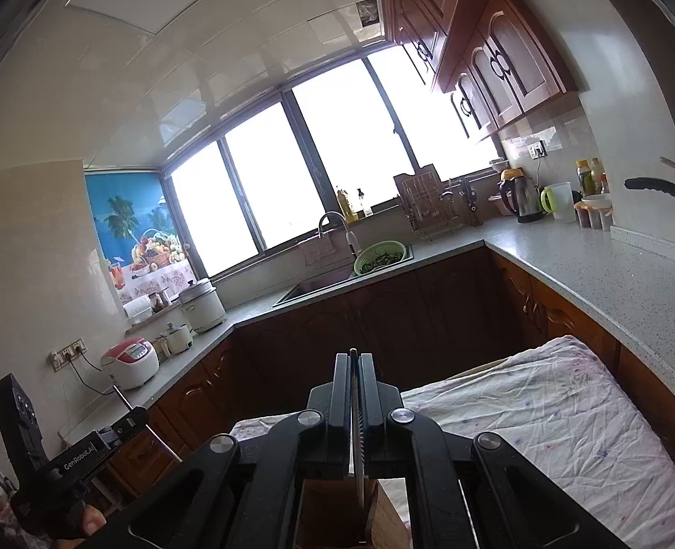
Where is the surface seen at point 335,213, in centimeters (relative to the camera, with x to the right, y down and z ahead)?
(-1.5, -38.7, 178.3)

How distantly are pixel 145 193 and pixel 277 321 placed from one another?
5.568 ft

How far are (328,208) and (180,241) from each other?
4.502ft

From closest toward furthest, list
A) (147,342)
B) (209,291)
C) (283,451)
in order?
(283,451) → (147,342) → (209,291)

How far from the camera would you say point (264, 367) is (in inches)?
62.32

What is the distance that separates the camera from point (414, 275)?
50.04 inches

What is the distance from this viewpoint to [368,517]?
16.6cm

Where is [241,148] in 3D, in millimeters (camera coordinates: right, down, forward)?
(-796, -1038, 2074)

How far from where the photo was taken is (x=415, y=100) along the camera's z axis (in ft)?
5.598

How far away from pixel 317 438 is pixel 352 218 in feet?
5.852

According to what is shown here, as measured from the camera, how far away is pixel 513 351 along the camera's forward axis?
109.0cm

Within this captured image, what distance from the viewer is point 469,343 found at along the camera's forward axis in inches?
50.27

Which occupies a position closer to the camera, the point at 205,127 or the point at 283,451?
the point at 283,451

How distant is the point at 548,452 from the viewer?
23.3cm

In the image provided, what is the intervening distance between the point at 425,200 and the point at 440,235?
0.728ft

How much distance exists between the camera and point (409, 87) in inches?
66.45

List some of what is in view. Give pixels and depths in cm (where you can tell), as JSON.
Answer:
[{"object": "thin metal utensil", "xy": [357, 455]}, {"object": "floral cloth", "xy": [551, 432], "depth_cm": 25.6}]
